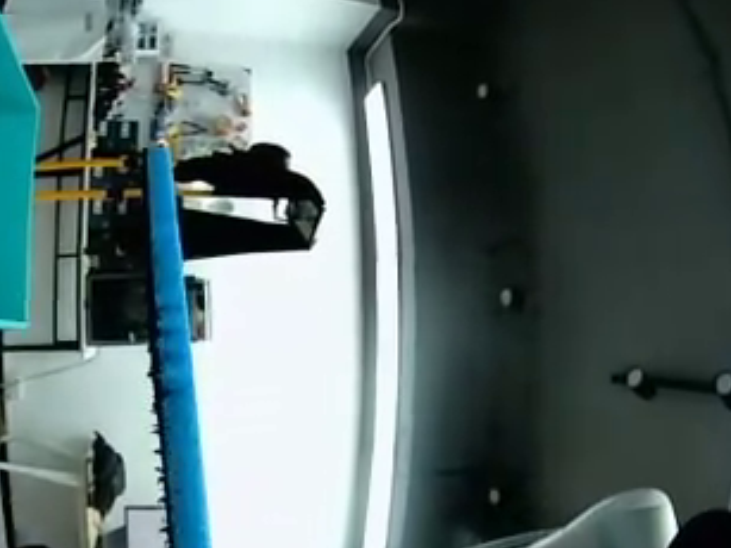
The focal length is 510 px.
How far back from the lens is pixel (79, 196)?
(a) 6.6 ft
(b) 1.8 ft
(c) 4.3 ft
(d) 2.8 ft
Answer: (a) 6.6 ft
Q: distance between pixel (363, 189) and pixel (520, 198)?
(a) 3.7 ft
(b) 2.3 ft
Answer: (a) 3.7 ft
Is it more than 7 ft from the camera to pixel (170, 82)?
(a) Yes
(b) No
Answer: (a) Yes
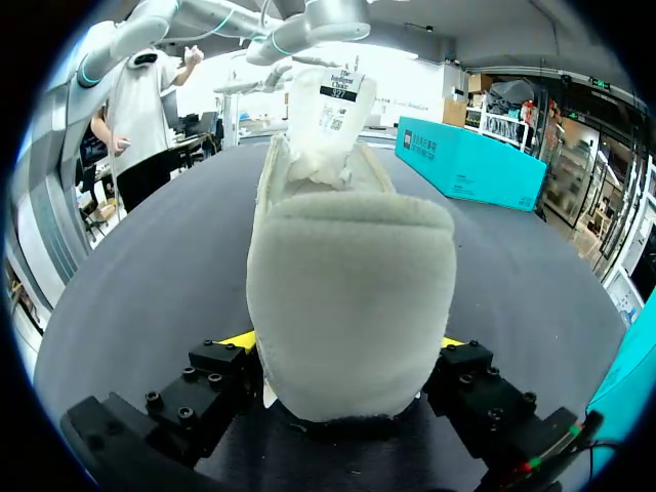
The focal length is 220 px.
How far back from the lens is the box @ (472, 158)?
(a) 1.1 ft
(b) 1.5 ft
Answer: (a) 1.1 ft
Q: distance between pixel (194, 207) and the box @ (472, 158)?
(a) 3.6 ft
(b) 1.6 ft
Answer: (b) 1.6 ft
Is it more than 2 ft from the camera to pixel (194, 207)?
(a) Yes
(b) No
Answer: (b) No
